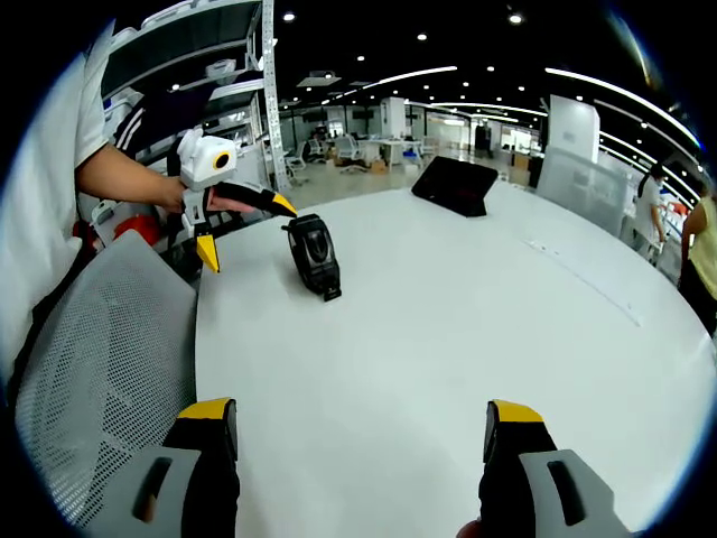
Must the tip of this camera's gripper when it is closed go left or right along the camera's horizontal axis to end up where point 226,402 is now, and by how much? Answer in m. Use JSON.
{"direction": "left", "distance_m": 0.070}

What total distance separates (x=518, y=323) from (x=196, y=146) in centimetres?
45.5

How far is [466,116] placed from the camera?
14.072 ft

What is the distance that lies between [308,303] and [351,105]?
19.993ft

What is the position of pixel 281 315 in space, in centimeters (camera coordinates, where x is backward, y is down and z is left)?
(-26.9, 3.5, 9.5)

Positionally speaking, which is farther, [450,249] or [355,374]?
[450,249]

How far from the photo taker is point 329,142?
4698 millimetres

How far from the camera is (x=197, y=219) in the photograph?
248 millimetres

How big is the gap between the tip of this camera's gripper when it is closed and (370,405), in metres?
0.062

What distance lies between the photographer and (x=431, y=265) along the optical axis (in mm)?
334

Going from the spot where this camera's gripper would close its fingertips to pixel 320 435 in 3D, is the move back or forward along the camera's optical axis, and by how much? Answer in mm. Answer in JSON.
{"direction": "forward", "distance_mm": 30}

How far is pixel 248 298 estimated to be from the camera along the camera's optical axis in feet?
0.977

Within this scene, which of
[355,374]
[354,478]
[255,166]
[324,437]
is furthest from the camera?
[255,166]

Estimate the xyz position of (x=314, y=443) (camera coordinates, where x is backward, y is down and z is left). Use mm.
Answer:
(-150, 120, 36)

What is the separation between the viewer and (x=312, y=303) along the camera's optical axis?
28.4cm

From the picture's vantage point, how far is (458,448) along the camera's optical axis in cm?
13.8

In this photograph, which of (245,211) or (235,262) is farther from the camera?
(235,262)

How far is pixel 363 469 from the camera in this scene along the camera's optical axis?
5.23 inches

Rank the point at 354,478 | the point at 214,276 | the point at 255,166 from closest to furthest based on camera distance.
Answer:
the point at 354,478 → the point at 214,276 → the point at 255,166

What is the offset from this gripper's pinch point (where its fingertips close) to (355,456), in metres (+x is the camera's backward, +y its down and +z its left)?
(-0.015, 0.063, 0.008)

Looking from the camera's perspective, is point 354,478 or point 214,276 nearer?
point 354,478

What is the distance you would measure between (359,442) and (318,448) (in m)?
0.031

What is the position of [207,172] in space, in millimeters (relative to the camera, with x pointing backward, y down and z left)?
(-234, -147, 199)

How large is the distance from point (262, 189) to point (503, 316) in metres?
0.361

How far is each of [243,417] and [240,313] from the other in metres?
0.146

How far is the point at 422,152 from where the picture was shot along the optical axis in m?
4.403

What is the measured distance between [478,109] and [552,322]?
250.26 inches
